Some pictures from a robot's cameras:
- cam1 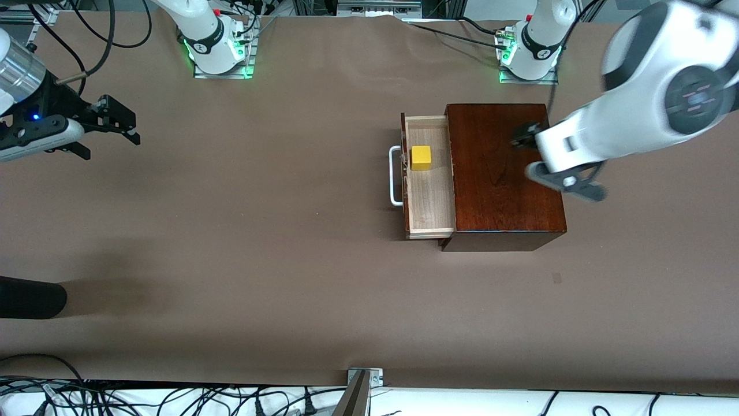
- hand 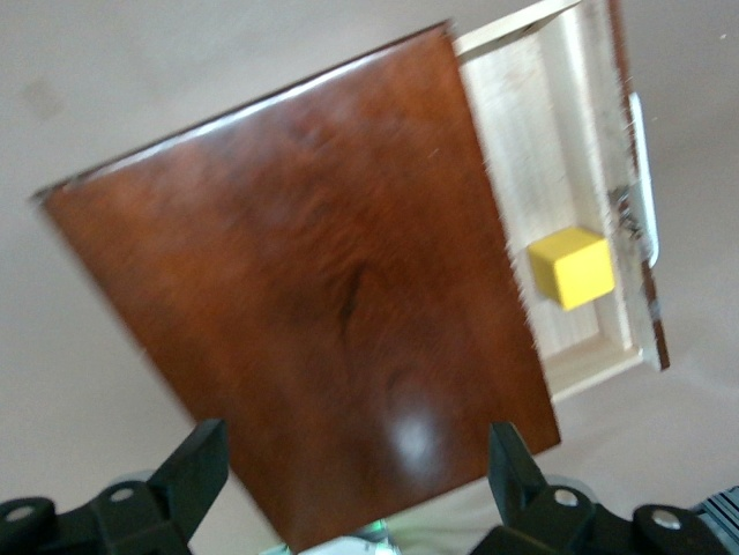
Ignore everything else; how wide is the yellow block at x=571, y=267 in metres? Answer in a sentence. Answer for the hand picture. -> It's about 0.067 meters across.
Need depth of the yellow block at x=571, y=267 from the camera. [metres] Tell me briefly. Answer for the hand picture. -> Close to 0.369 meters.
